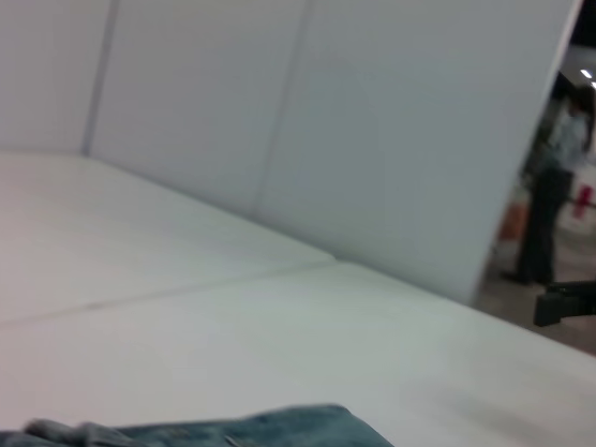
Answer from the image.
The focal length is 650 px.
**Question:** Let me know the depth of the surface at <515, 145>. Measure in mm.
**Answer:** The depth is 869 millimetres.

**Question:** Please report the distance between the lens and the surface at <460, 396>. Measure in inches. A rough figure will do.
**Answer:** The depth is 23 inches.

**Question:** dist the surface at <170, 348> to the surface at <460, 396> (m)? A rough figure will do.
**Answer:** About 0.26 metres, straight-line.

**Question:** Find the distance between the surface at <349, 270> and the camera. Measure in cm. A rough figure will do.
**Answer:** About 92 centimetres from the camera.

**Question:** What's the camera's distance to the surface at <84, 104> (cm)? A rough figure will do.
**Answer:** Looks like 122 centimetres.

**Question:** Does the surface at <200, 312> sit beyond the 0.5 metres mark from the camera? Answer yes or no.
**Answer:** yes

